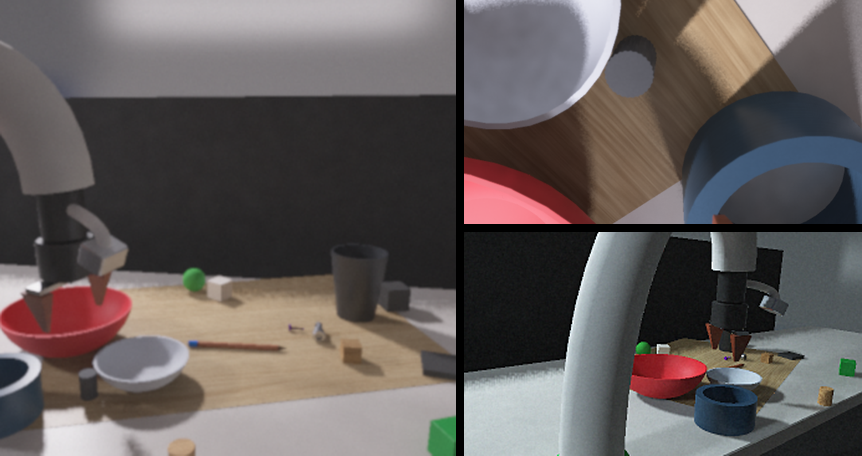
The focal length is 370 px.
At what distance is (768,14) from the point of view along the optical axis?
0.552ft

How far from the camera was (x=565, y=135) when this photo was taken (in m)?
0.20

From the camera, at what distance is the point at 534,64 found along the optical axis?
17.2 cm

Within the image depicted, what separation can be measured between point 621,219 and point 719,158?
0.09 metres

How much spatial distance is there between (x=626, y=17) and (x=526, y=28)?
0.05 meters

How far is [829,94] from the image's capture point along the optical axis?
18.4cm

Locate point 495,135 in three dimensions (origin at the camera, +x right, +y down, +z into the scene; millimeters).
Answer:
(-91, 13, 197)

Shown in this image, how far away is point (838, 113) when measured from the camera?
168 millimetres

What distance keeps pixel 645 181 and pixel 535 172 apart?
0.205 ft

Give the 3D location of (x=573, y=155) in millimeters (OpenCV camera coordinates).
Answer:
(-49, 24, 201)

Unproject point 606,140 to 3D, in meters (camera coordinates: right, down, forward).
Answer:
(-0.031, 0.015, 0.196)

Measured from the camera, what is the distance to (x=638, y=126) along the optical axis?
192 mm

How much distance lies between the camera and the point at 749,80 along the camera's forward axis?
181mm

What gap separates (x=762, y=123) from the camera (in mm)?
156

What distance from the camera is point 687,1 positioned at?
0.17 metres

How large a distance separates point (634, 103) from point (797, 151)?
82 mm

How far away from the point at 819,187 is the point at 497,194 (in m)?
0.18
